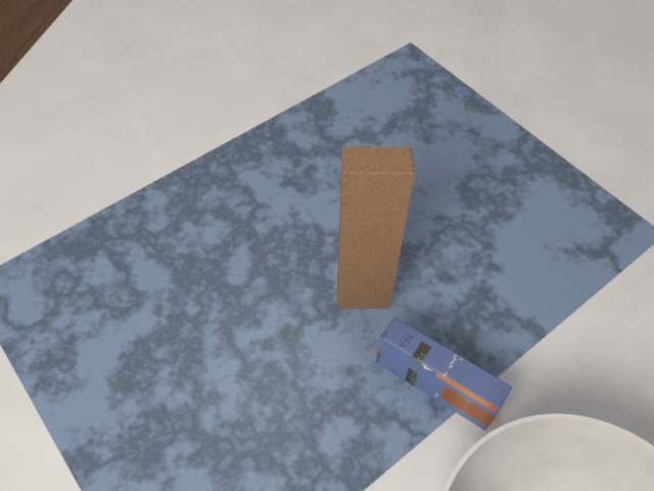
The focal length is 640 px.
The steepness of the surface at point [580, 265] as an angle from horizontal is 0°.
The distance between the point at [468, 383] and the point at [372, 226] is 11.1 centimetres.
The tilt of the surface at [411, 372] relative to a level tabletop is 90°.
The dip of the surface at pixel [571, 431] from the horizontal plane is 84°.
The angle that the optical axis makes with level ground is 56°.
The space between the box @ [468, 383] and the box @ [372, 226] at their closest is 2.7 centimetres.
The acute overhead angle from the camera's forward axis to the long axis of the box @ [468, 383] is 56°.
